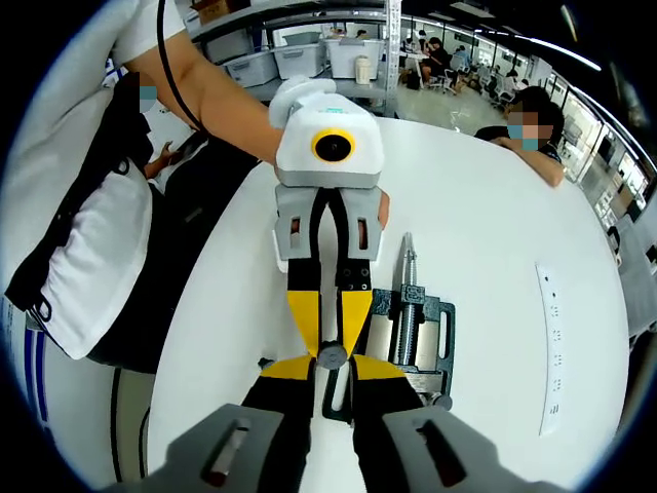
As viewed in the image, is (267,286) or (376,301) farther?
(267,286)

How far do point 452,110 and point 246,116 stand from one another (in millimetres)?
3336

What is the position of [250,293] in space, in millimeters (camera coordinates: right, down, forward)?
(-104, 51, 264)

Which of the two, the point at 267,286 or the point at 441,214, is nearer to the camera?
the point at 267,286

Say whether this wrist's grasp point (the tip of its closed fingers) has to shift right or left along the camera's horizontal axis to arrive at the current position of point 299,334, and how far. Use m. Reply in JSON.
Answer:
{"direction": "left", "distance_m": 0.041}

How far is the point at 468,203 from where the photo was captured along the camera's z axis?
1.076 ft

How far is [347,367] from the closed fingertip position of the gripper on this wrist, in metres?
0.104

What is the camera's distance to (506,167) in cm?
39.8

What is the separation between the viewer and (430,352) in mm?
189

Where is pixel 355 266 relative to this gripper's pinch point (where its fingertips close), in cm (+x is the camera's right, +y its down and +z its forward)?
(1.2, -5.3, 2.1)

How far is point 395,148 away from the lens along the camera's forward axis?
42.2 centimetres

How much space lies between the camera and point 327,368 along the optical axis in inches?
4.72

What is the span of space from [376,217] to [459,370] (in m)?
0.201

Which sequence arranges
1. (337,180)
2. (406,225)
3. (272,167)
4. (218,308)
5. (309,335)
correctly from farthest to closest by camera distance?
(272,167) > (406,225) > (218,308) > (337,180) > (309,335)

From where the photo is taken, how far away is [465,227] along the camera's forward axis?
0.300m

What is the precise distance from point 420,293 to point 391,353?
0.068 m

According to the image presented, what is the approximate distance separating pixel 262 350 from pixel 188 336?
0.114 m

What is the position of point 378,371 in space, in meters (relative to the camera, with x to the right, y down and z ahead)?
(0.020, 0.051, 0.084)

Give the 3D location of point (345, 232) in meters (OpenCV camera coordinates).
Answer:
(0.010, -0.016, 0.162)

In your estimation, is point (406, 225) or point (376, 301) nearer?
point (376, 301)

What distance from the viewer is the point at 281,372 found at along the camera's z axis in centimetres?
8.1

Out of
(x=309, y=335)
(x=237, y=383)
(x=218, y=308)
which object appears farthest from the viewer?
(x=218, y=308)

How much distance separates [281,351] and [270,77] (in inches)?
59.65

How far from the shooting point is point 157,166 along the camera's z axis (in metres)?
0.695

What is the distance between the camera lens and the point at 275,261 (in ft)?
0.943

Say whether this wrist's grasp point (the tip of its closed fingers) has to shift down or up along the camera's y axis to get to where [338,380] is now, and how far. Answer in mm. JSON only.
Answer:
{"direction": "down", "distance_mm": 73}

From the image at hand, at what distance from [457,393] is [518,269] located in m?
0.220
